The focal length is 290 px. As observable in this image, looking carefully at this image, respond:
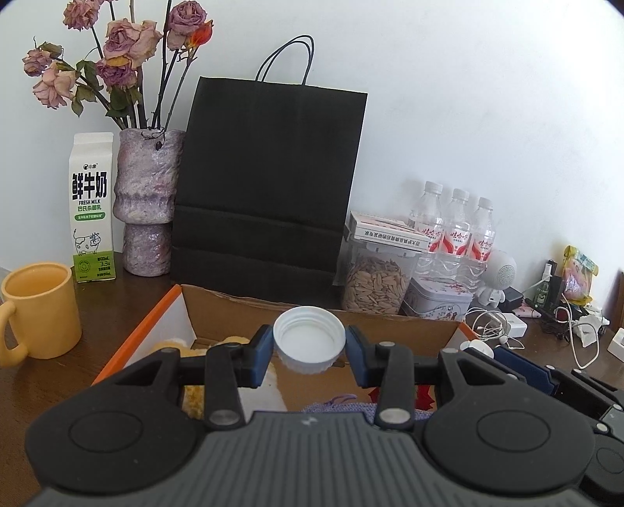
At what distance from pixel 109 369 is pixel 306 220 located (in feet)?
1.041

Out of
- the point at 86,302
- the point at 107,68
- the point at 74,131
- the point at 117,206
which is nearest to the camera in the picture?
the point at 107,68

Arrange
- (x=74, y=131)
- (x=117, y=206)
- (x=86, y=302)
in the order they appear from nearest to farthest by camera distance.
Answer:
(x=86, y=302) → (x=117, y=206) → (x=74, y=131)

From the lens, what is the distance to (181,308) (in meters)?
0.282

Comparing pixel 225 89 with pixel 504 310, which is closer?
pixel 225 89

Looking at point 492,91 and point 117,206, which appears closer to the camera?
point 117,206

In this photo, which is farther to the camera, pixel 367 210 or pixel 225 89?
pixel 367 210

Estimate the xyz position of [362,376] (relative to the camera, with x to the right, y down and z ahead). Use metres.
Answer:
(0.019, 0.042, 0.099)

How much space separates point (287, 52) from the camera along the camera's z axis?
42.1cm

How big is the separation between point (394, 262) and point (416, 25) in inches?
18.59

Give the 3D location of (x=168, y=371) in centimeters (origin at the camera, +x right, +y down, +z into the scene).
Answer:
(-4.4, 3.5, 7.9)

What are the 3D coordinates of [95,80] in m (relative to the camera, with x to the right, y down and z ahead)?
(-0.355, -0.298, 0.311)

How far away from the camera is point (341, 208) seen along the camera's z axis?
40.1 centimetres

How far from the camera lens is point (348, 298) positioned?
44.6 cm

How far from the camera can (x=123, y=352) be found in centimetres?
16.9

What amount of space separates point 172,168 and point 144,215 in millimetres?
85

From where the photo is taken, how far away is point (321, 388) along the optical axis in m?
0.277

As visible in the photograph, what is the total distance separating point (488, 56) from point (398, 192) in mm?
390

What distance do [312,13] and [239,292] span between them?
52.4 cm

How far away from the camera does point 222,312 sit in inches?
11.71

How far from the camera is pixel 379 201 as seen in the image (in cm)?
51.7

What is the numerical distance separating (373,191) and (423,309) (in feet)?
0.743

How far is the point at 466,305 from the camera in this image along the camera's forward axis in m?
0.443
